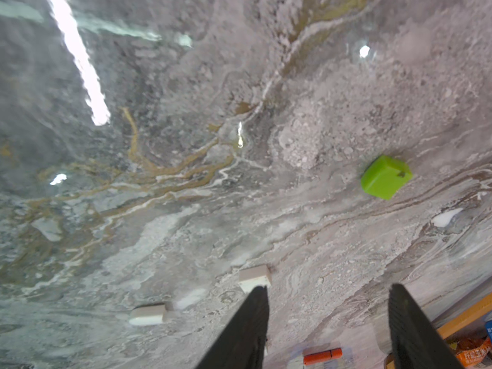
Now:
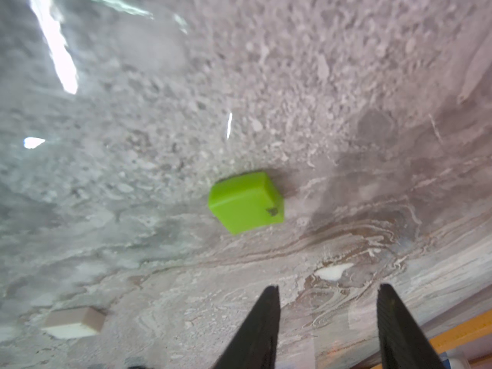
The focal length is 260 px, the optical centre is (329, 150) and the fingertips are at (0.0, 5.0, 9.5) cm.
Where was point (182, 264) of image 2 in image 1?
[347, 217]
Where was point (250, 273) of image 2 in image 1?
[387, 223]
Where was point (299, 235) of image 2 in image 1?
[436, 182]
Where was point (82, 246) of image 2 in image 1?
[293, 205]
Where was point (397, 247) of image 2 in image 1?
out of view
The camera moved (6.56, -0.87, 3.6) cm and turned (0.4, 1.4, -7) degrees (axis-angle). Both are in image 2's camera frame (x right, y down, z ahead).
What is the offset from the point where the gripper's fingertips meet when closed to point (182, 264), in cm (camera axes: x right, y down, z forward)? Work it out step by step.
Match in image 1: (347, 217)
Lens distortion: small
With the camera's turn undone = (347, 217) rotated by (-0.4, -1.4, 7) degrees = (332, 220)
Disparity in x = 332 - 182 = 150 px
Pixels from centre = 332 - 329 = 3 px
Depth = (focal length · move right - pixels from centre · move ahead) / disparity = (260 · 6.56 - 3 · 3.6) / 150 = (1705.6 - 10.8) / 150 = 1694.8 / 150 = 11.3 cm
Right of the camera ≈ -6.4 cm
Down from the camera ≈ 4.7 cm
Offset = (right, down, depth) - fingertips = (-6.4, 4.7, 11.3) - (0.0, 5.0, 9.5) = (-6.4, -0.3, 1.8) cm
Between the fingers? no
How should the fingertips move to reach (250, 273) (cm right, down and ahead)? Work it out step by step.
Match in image 1: (387, 223)
Lens distortion: small
With the camera's turn undone = (387, 223) rotated by (-0.4, -1.4, 7) degrees = (371, 231)
Disparity in x = 371 - 250 = 121 px
Pixels from centre = 371 - 329 = 42 px
Depth = (focal length · move right - pixels from centre · move ahead) / disparity = (260 · 6.56 - 42 · 3.6) / 121 = (1705.6 - 151.2) / 121 = 1554.4 / 121 = 12.8 cm
Right of the camera ≈ -3.9 cm
Down from the camera ≈ 5.8 cm
Offset = (right, down, depth) - fingertips = (-3.9, 5.8, 12.8) - (0.0, 5.0, 9.5) = (-3.9, 0.8, 3.3) cm
Between the fingers? no
